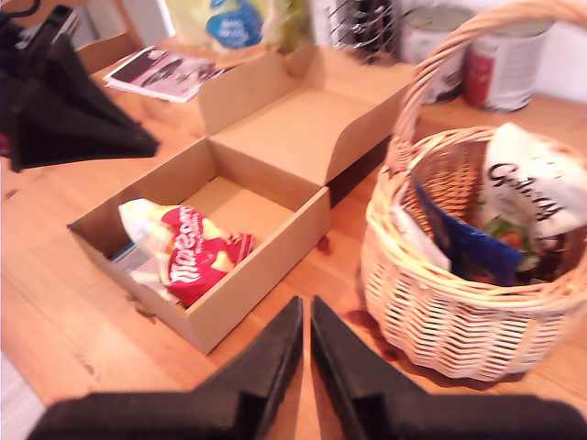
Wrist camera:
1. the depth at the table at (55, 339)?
about 0.424 m
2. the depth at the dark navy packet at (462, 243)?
about 0.292 m
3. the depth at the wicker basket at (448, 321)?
about 0.289 m
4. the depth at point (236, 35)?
about 0.826 m
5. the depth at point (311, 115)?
about 0.582 m
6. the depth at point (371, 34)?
about 0.675 m
